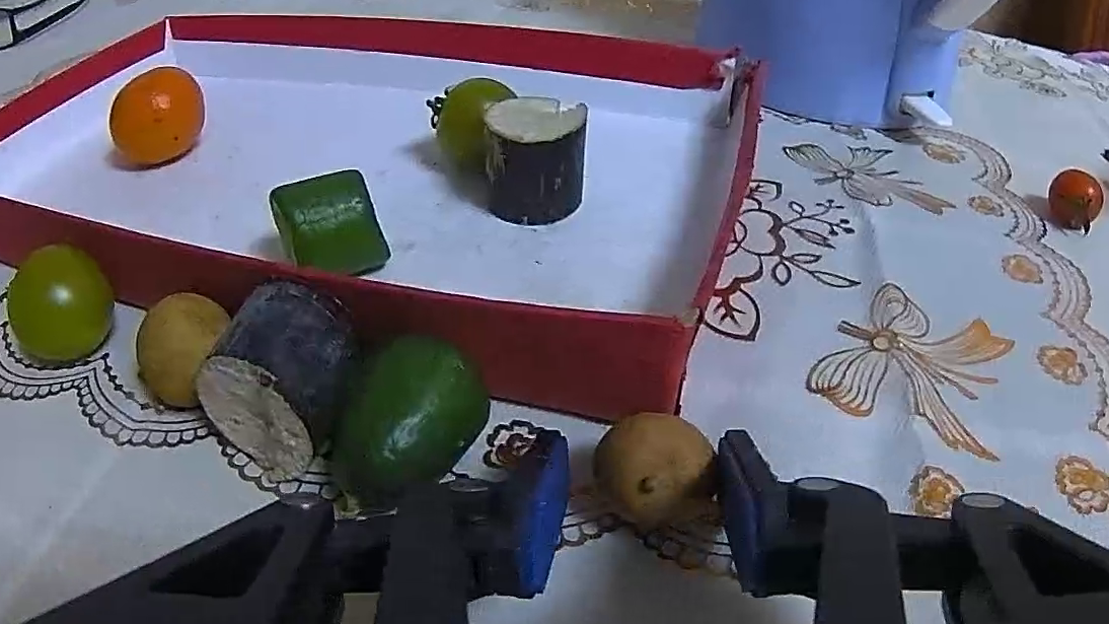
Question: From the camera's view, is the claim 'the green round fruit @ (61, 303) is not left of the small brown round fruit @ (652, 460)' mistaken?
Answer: yes

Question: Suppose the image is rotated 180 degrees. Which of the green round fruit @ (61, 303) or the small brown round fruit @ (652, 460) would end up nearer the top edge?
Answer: the small brown round fruit

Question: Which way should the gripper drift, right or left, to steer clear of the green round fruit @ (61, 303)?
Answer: right

